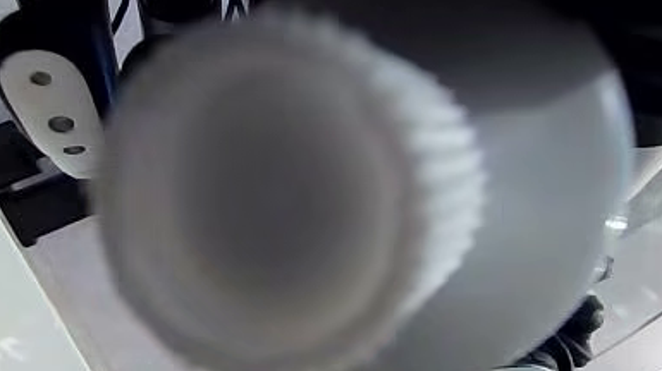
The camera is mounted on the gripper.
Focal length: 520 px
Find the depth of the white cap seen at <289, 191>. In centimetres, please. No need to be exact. 7 cm
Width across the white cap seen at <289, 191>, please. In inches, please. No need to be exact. 2 in
